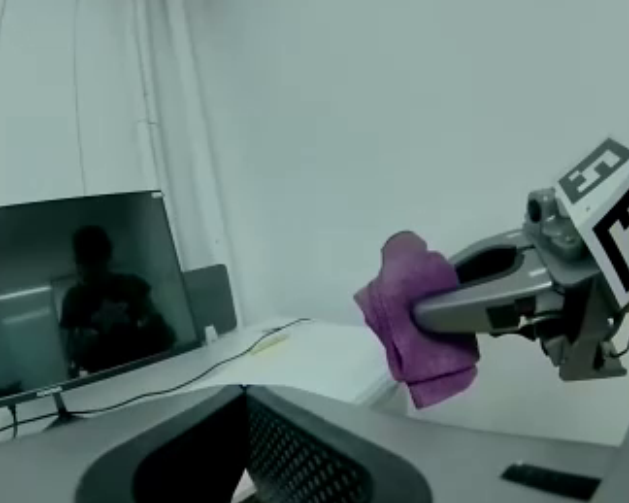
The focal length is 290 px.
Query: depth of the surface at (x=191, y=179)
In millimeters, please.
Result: Roughly 1073 millimeters.
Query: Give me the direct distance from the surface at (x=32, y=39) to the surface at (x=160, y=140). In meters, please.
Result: Roughly 0.670 meters in a straight line.
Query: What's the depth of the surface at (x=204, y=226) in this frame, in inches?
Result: The surface at (x=204, y=226) sits about 40.8 inches away.
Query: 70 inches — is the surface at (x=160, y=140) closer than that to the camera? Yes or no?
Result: yes
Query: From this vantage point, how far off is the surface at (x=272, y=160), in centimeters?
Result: 106.0 centimeters.
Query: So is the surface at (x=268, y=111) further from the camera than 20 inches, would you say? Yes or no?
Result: yes
